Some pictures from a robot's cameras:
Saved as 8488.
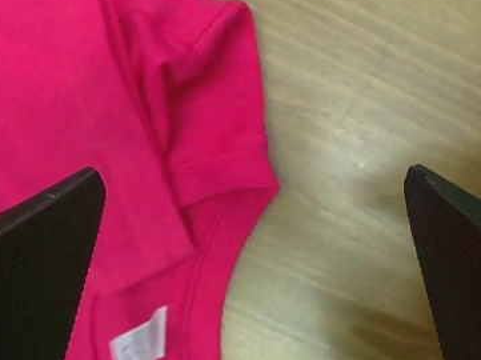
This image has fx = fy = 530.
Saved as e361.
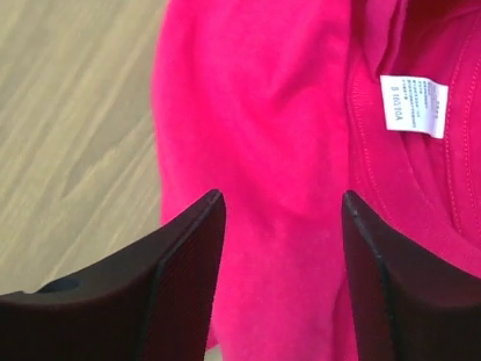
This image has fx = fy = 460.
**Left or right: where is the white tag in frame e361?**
right

